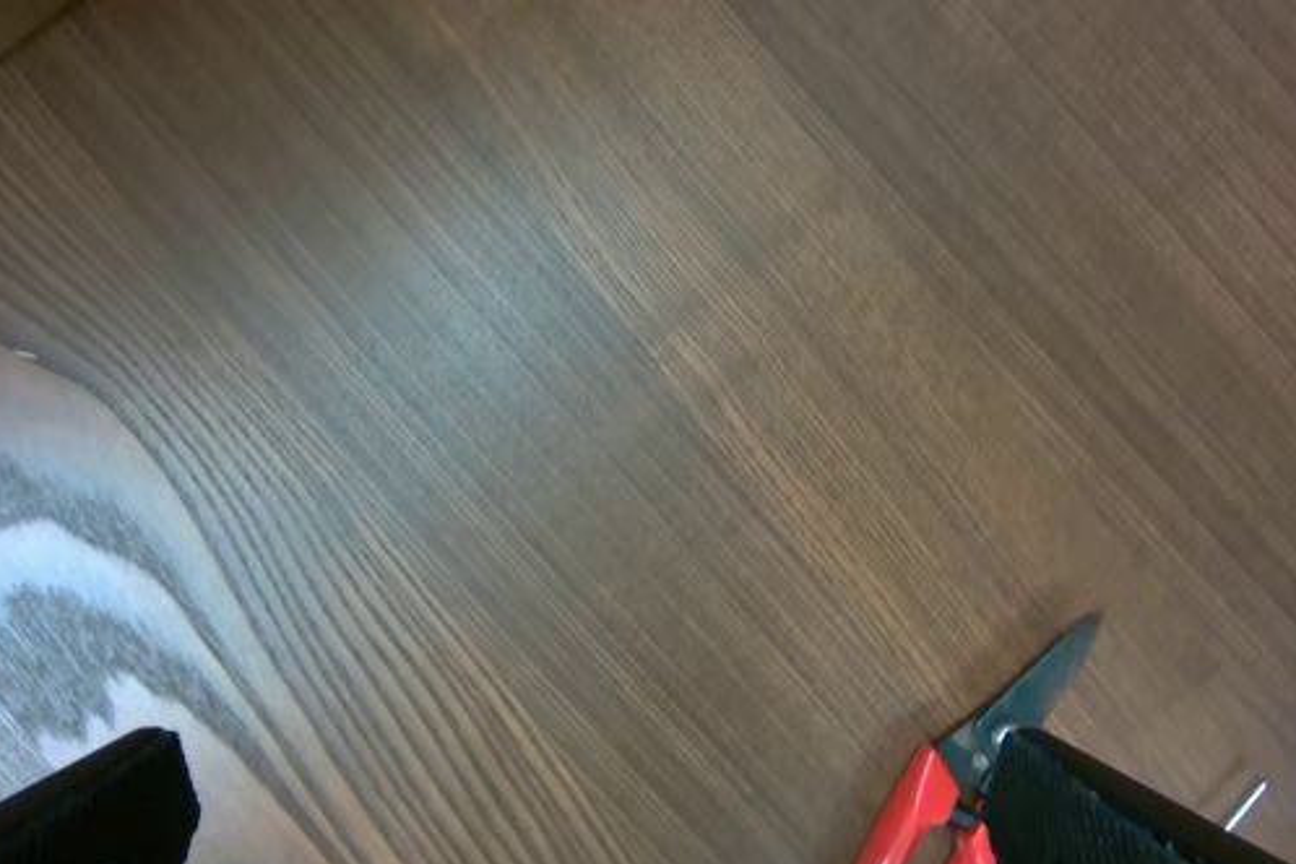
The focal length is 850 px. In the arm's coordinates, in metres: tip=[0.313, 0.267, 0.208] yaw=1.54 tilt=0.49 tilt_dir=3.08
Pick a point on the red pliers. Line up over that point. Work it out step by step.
Red pliers: at (935, 802)
Where the gripper would land: (582, 582)
Offset right in the picture: about 0.129 m
Offset up in the picture: about -0.077 m
Picture right, in the arm's axes = (cos(yaw), sin(yaw)) = (cos(1.54), sin(1.54)) = (0.031, 1.000)
Picture up, in the arm's axes = (-sin(yaw), cos(yaw)) = (-1.000, 0.031)
Move = offset right * picture right + offset up * picture up = 0.129 * (0.031, 1.000) + (-0.077) * (-1.000, 0.031) = (0.081, 0.127) m
New position = tip + move = (0.313, 0.267) + (0.081, 0.127) = (0.394, 0.394) m
Length of the move = sqrt(0.081^2 + 0.127^2) = 0.151 m
Lined up before the move (within 0.02 m)? 0.151 >= 0.02, so no
